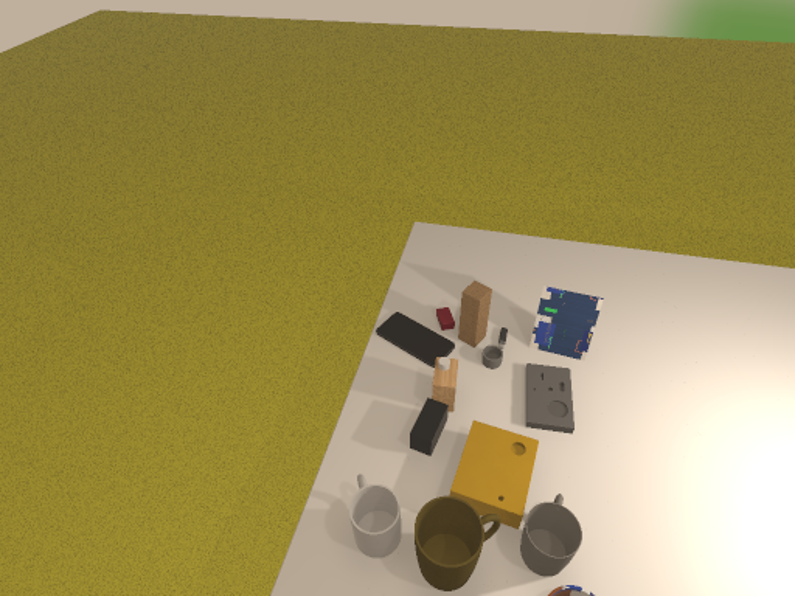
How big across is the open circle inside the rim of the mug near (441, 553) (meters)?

roughly 0.085 meters

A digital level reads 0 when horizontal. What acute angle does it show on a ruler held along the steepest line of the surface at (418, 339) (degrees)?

roughly 0°

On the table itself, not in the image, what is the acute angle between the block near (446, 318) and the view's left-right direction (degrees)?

roughly 79°

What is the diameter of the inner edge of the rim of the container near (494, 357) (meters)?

roughly 0.034 meters

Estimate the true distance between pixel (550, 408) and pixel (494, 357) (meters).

roughly 0.150 meters

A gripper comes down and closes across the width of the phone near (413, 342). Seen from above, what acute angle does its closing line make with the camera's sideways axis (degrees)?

roughly 50°

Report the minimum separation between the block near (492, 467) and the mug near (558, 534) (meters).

roughly 0.008 meters

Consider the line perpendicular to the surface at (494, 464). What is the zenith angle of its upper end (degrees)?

roughly 0°

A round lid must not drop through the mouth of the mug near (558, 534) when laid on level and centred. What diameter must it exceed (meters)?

roughly 0.072 meters

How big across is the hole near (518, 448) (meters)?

roughly 0.024 meters

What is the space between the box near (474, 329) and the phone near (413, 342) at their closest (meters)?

roughly 0.018 meters

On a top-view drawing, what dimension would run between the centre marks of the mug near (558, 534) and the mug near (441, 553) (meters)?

roughly 0.144 meters

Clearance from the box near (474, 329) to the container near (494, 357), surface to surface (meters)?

roughly 0.026 meters

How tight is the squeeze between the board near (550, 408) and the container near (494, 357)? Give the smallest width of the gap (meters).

roughly 0.047 meters

